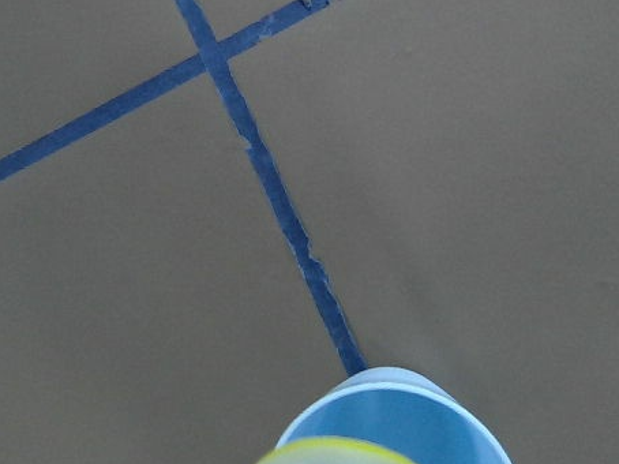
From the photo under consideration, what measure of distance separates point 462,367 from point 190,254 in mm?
129

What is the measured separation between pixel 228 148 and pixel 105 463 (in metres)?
0.155

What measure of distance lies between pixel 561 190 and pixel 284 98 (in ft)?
0.410

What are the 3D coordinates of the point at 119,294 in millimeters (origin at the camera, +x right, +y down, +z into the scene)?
(-89, 29, 293)

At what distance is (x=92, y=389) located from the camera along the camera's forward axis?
0.294 m

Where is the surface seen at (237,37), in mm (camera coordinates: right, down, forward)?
(-33, -90, 287)

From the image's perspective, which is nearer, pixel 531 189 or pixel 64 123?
pixel 531 189

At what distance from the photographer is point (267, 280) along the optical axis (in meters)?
0.283

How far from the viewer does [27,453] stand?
29.7cm

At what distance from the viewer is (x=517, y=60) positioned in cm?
27.0

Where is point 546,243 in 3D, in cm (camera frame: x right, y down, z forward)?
(9.8, 0.5, 26.7)

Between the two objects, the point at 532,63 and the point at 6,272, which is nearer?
the point at 532,63

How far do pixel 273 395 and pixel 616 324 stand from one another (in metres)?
0.146

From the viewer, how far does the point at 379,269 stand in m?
0.276

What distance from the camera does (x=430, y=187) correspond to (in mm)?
274

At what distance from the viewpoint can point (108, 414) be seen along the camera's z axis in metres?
0.292

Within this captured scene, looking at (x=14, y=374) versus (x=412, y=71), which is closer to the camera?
(x=412, y=71)

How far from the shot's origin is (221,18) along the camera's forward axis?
288 mm

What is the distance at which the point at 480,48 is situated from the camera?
10.71 inches

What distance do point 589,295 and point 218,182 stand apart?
165 millimetres

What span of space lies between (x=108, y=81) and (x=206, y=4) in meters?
0.060
